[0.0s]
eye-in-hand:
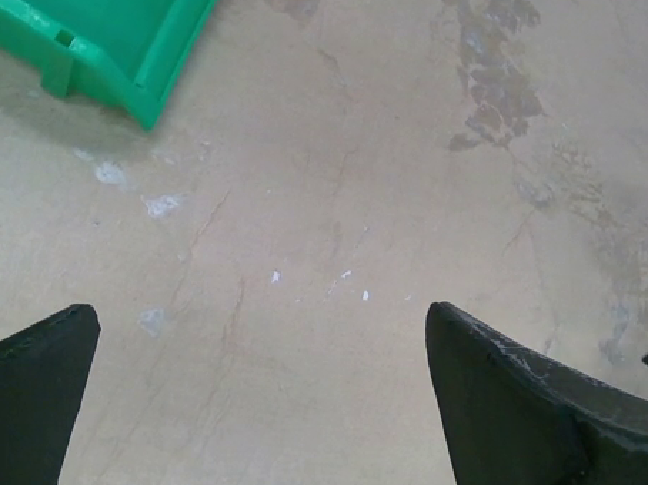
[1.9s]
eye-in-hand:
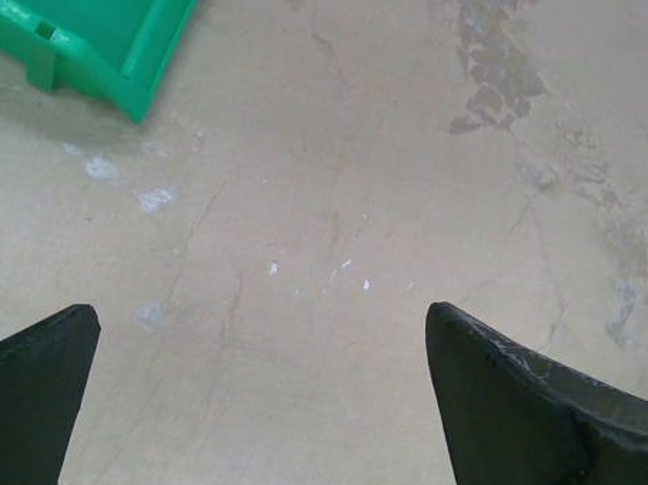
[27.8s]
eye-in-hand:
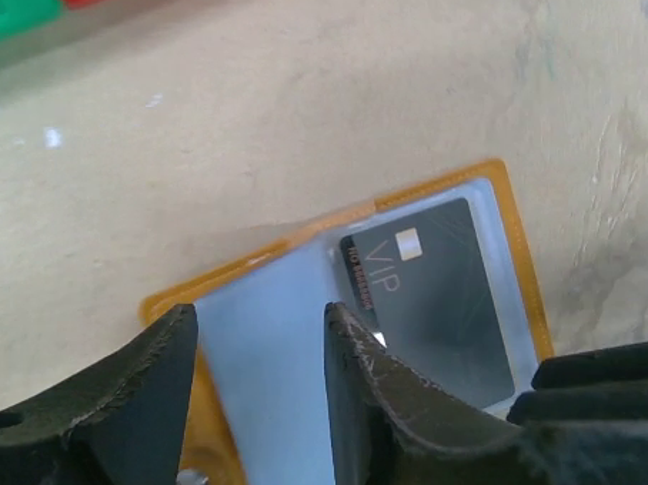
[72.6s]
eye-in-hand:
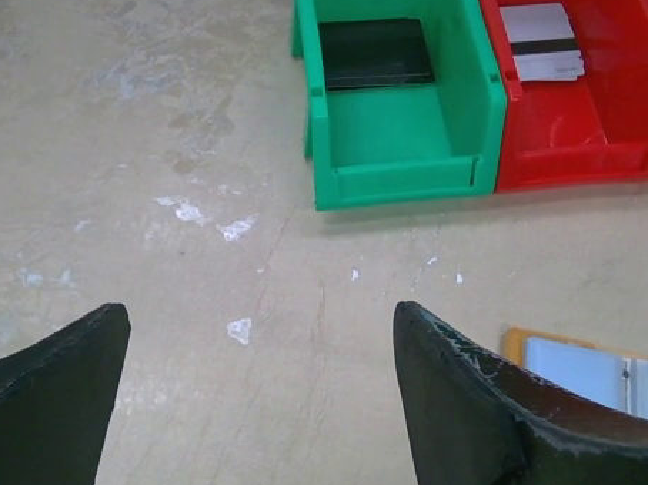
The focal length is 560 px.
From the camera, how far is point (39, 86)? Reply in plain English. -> As far as I can tell, point (39, 86) is 16.1 inches from the camera.
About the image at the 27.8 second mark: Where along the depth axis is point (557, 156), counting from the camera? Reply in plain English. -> Along the camera's viewing axis, point (557, 156) is 9.6 inches out.
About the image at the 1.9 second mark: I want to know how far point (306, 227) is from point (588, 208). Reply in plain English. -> Measured point to point, point (306, 227) and point (588, 208) are 11.1 inches apart.
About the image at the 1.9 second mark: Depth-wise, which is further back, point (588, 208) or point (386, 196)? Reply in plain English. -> As for point (588, 208) and point (386, 196), the farther away is point (588, 208).
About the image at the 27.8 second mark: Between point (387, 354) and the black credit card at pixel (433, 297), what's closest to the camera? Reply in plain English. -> Between point (387, 354) and the black credit card at pixel (433, 297), the one more in the foreground is point (387, 354).
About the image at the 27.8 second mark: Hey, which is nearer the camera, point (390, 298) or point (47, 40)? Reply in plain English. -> Point (390, 298) and point (47, 40) differ in depth, and the closer of them is point (47, 40).
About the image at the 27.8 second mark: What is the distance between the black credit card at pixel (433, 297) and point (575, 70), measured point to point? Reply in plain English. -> Taking depth into account, the black credit card at pixel (433, 297) and point (575, 70) are 4.7 inches apart.
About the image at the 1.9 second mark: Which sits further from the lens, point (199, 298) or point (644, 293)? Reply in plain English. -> Of the pair point (644, 293) and point (199, 298), the one farther out is point (644, 293).
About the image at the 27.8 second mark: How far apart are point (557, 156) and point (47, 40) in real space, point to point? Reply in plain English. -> Point (557, 156) and point (47, 40) sit about 8.2 inches from each other.
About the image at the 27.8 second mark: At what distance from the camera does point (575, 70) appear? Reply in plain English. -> The depth of point (575, 70) is 9.5 inches.
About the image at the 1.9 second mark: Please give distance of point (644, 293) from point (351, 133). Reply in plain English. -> The vector from point (644, 293) to point (351, 133) has a length of 13.3 inches.
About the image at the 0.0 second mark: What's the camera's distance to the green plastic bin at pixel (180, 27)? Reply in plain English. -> As far as I can tell, the green plastic bin at pixel (180, 27) is 12.0 inches from the camera.
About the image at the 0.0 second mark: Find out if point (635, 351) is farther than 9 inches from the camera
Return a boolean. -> True
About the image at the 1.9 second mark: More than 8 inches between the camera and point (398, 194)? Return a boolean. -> True
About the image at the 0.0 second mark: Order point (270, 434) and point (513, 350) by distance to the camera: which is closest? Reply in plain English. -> Out of point (270, 434) and point (513, 350), closest to the camera is point (513, 350).
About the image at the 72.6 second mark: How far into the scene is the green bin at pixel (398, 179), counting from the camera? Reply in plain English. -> Seen from the camera, the green bin at pixel (398, 179) lies at a depth of 14.2 inches.
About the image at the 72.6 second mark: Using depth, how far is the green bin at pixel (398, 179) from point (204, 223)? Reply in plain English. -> The segment joining the green bin at pixel (398, 179) and point (204, 223) has a length of 5.3 inches.
